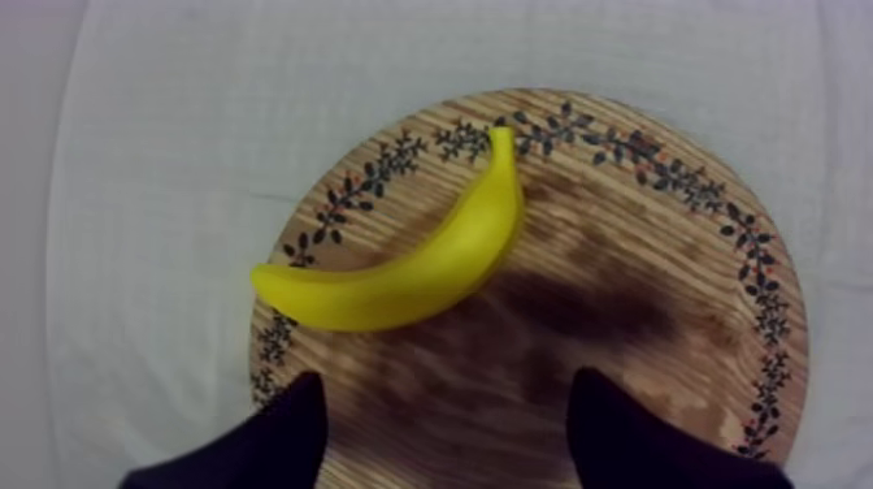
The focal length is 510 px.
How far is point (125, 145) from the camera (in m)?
0.35
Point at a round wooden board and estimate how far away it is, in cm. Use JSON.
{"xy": [643, 289], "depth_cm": 25.6}
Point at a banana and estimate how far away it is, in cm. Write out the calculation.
Position in the image: (386, 295)
Edge pixels: (297, 319), (520, 189)
Size in pixels = √((520 - 297)² + (319 - 189)²) = 258 px
Physical size ≈ 14.3 cm
Distance = focal length × physical size / size in pixels = 510 × 14.3 / 258 = 28.3 cm
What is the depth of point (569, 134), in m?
0.26
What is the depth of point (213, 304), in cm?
33.3
